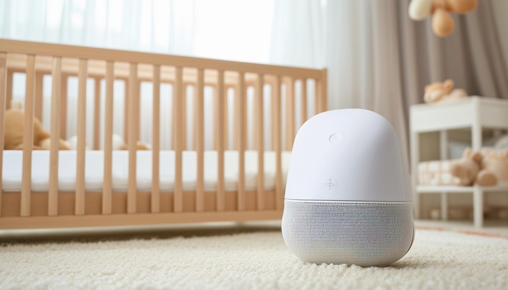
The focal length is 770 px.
Lengthwise, the crib slat at (28, 135) comes in at around 0.5m.
Based on the photo, the length of the stuffed animal in crib at (114, 144) is estimated at 0.3m.
